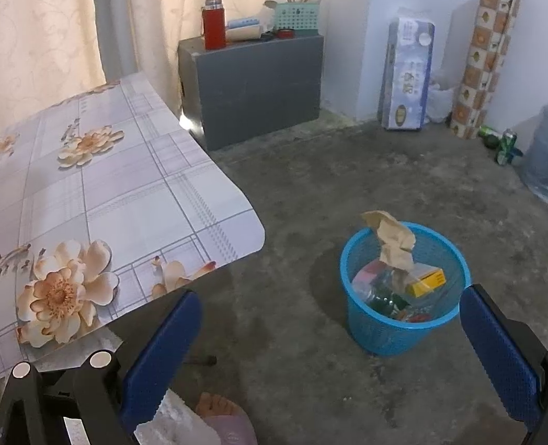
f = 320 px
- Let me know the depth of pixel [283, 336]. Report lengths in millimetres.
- 685 mm
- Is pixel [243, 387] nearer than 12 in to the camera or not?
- no
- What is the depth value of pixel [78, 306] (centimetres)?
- 22 cm
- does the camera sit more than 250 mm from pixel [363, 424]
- yes
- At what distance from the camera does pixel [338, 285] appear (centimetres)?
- 77 cm
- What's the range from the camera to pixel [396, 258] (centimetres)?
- 51 cm
